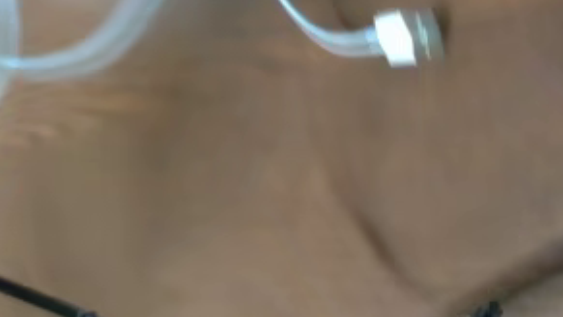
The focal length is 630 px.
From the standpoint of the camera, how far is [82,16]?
50.9cm

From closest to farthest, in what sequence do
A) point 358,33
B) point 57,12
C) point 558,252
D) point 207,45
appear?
point 558,252 → point 358,33 → point 207,45 → point 57,12

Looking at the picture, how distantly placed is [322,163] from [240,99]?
0.073 m

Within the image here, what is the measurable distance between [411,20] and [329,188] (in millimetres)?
76

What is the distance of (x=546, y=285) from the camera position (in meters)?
0.193

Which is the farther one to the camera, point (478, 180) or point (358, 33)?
point (358, 33)

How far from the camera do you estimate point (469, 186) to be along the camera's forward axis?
22.0 cm

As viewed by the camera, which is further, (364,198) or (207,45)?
(207,45)

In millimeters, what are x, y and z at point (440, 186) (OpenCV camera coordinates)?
(57, 10, 228)

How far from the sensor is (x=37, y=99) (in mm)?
546

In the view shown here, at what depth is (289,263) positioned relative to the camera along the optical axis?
276 mm

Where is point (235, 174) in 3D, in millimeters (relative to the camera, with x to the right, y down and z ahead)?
(-24, 8, 317)

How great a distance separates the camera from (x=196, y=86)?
0.361m

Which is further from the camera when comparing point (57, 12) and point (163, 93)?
point (57, 12)

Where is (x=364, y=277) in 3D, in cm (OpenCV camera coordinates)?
(3.2, 4.6, 24.4)

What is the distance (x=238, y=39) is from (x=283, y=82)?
0.165ft

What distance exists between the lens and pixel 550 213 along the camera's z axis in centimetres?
19.7

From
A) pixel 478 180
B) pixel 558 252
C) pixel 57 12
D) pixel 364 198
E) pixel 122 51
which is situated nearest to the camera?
pixel 558 252

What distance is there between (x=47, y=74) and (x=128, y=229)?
225 millimetres

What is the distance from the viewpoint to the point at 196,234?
0.331 m

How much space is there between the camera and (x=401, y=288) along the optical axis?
23.1 cm

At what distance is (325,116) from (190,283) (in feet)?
0.386

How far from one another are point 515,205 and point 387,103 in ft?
0.229
